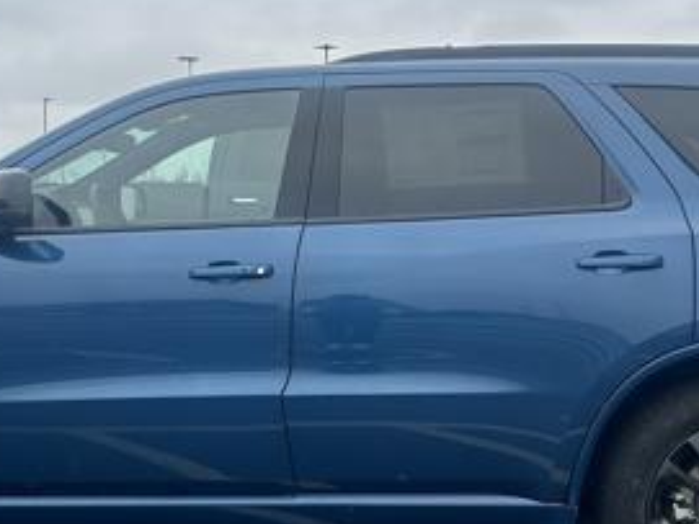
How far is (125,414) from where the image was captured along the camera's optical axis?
148 inches

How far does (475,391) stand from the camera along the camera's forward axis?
376 cm

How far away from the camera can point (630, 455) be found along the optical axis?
386cm

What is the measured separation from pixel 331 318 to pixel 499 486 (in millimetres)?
740

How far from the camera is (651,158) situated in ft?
13.0

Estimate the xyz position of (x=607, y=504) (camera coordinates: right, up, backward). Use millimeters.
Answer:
(805, -758, -3898)

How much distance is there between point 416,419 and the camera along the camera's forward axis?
3.77 meters

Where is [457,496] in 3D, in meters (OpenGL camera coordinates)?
(0.34, -0.73, -3.86)

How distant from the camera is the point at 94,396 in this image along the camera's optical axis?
3756mm

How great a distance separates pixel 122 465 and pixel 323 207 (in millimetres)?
1025

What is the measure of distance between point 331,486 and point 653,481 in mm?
1003

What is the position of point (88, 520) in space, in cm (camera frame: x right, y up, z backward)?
(-83, -82, -386)

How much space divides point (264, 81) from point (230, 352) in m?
0.97

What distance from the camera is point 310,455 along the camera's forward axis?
3.80m

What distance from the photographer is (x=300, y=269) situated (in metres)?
3.78

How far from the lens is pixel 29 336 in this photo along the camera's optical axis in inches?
148

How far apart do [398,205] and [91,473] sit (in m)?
1.28

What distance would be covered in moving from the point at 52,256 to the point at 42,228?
4.5 inches
